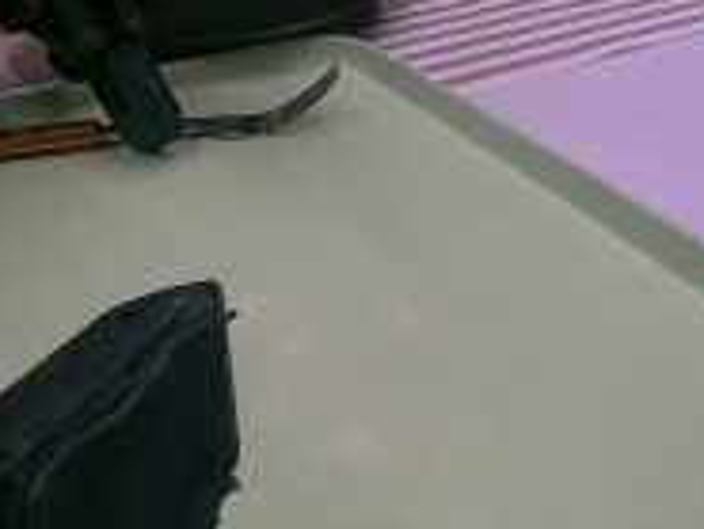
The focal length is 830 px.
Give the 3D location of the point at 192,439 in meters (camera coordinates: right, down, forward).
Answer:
(-0.015, 0.017, 0.086)

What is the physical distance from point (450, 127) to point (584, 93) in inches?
3.07

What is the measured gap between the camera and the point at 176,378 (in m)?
0.08

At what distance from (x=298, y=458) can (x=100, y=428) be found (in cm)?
14.0

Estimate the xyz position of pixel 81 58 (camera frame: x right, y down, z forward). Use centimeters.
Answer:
(-10.2, -8.0, 34.9)

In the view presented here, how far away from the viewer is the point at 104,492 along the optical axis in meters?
0.07

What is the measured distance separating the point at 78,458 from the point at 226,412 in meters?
0.03

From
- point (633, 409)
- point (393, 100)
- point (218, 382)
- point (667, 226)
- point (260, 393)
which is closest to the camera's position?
point (218, 382)

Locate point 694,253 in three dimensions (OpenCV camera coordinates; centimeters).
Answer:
(10.6, -0.3, 24.1)

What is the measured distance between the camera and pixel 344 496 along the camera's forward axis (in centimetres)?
19.4

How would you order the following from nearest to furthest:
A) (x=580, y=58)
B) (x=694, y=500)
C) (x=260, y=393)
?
(x=694, y=500)
(x=260, y=393)
(x=580, y=58)

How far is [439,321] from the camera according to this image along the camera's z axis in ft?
0.80

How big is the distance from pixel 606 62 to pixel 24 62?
0.32 meters

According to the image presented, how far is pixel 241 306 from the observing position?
0.27 metres

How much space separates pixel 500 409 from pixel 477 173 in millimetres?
131

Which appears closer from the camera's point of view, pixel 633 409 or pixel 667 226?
pixel 633 409

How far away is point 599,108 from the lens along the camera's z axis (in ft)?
1.20

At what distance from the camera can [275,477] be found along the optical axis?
203 mm

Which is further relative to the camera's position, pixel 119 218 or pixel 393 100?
pixel 393 100

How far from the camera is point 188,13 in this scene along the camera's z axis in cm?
52.0

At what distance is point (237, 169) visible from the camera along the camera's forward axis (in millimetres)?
346

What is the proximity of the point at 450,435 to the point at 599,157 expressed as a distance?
0.17 m

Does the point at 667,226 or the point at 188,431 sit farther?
the point at 667,226
